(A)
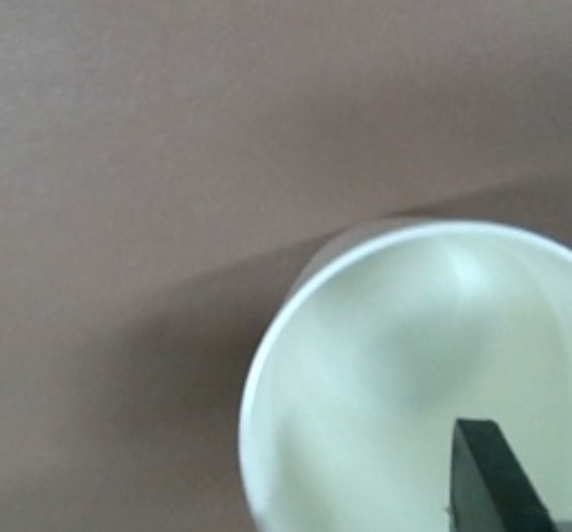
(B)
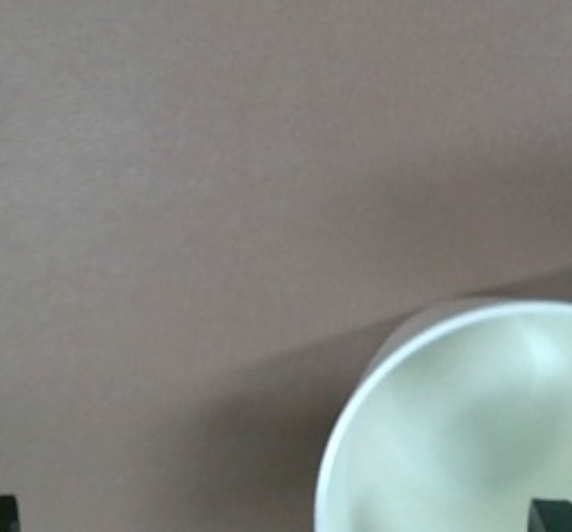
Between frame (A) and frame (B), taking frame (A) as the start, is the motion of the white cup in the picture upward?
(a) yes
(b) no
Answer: b
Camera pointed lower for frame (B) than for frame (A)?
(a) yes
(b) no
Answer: b
